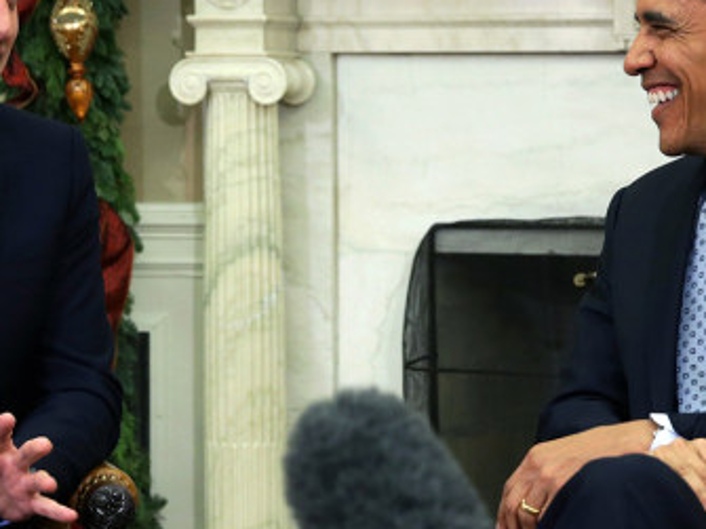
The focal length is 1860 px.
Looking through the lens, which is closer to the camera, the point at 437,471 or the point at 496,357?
the point at 437,471

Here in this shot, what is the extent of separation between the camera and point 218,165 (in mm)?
3999

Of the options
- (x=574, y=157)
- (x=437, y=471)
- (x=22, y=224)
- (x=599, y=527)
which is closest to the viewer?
(x=437, y=471)

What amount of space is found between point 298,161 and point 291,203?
0.10m

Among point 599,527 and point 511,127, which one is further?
point 511,127

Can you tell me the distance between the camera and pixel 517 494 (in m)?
2.22

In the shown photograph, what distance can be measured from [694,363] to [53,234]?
2.80 feet

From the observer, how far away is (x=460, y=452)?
160 inches

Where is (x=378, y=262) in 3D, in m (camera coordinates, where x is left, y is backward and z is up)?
(-0.06, -4.18, 0.00)

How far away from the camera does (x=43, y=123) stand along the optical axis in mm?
2571

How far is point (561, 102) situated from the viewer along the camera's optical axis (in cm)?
407

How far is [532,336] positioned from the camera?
4.04 meters

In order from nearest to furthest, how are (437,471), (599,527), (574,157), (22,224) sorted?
(437,471), (599,527), (22,224), (574,157)

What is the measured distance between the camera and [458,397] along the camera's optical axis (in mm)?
4095

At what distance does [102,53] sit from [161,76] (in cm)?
21

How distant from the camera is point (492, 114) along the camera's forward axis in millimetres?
4109

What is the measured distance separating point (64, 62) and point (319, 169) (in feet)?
2.00

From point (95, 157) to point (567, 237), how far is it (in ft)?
3.37

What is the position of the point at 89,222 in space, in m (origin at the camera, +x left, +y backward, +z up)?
(0.36, -2.54, 0.06)

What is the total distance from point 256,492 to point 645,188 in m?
1.70

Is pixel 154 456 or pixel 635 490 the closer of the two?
pixel 635 490

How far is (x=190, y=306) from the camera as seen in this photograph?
4.24 meters

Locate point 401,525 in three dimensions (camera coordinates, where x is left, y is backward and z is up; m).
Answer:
(-0.02, -0.77, -0.11)
